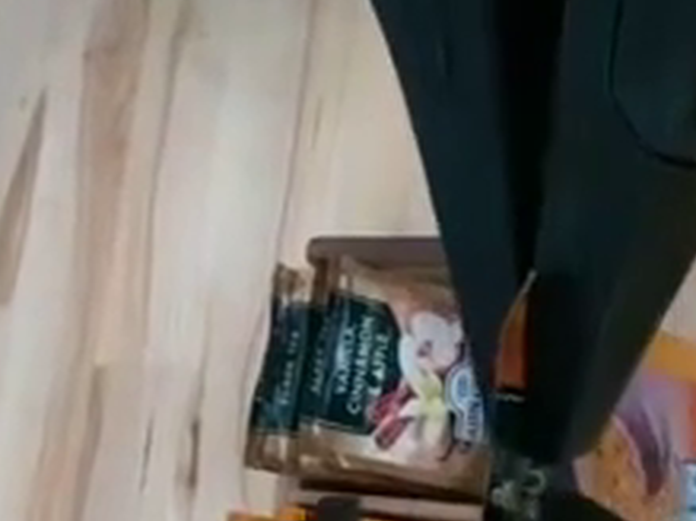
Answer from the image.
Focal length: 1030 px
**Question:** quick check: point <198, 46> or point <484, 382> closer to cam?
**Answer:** point <484, 382>

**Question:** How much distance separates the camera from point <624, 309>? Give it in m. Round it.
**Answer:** 0.10 metres

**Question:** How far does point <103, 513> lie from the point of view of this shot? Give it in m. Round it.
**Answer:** 0.40 metres

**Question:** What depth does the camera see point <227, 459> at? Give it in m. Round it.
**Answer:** 0.39 metres

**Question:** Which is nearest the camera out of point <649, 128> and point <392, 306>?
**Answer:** point <649, 128>

